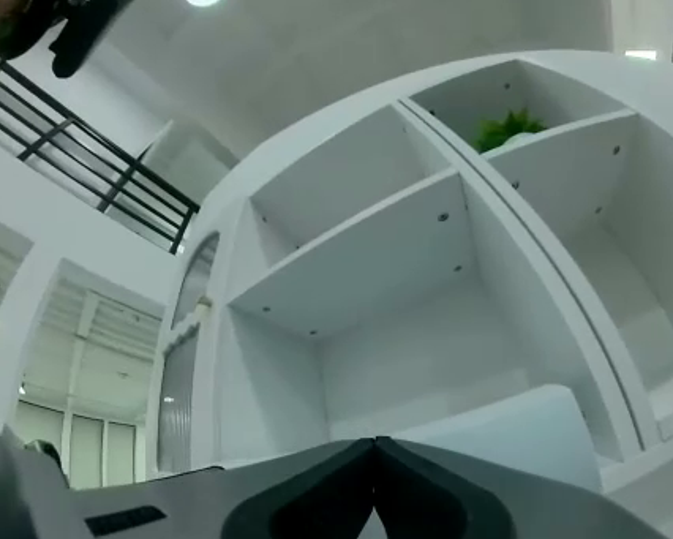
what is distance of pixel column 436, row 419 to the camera Approximately 31.3 centimetres.
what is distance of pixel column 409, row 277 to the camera Approximately 39.1 centimetres.
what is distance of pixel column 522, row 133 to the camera Approximately 31.3 centimetres.
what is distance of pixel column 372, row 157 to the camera Approximately 54.6 centimetres.
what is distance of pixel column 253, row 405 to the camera Approximately 31.9 centimetres.
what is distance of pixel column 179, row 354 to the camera Approximately 41.1 centimetres.
